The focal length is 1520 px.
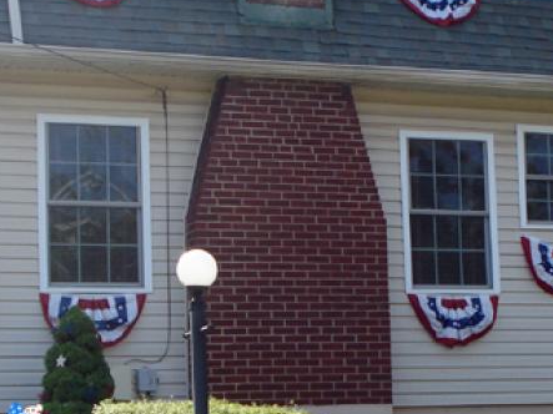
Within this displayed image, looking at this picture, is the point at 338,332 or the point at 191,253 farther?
the point at 338,332

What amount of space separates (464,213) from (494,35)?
1.69m

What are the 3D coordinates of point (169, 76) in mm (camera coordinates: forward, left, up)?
(12954, 902, 1098)

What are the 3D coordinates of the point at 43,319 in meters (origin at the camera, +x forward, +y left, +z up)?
(12.43, 1.90, -0.92)

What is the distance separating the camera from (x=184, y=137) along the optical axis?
13.0 metres

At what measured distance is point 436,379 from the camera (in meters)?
13.4

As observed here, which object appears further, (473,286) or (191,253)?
(473,286)

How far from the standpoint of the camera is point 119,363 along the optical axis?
12534 mm

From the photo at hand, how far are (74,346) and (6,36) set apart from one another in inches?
99.9

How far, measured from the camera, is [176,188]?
12.9 meters

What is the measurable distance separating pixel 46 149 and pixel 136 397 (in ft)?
7.15

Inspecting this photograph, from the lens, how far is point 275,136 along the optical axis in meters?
12.9

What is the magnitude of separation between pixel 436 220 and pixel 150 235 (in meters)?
2.63

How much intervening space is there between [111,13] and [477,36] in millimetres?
3377

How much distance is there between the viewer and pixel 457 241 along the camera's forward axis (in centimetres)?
1367

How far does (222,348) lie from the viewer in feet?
40.9

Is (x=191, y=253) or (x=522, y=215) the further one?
(x=522, y=215)

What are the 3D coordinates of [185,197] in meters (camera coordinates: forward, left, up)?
(12.93, 0.77, 0.08)

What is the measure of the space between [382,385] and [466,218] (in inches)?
72.7

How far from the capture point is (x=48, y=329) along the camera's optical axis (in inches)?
490

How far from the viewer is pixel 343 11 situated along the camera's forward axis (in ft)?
44.6
